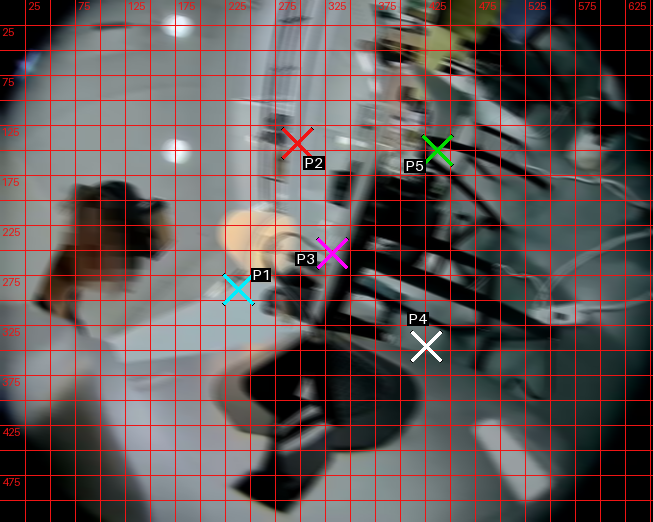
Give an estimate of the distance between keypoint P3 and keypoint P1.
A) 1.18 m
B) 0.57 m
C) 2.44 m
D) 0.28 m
C
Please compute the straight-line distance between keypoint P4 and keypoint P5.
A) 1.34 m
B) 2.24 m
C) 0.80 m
B
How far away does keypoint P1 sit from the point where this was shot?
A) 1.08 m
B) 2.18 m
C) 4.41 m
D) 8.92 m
B
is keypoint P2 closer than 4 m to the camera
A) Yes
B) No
A
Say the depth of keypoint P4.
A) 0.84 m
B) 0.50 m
A
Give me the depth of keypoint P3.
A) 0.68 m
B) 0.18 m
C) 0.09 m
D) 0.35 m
B
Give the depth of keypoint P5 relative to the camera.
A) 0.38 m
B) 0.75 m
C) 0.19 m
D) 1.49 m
D
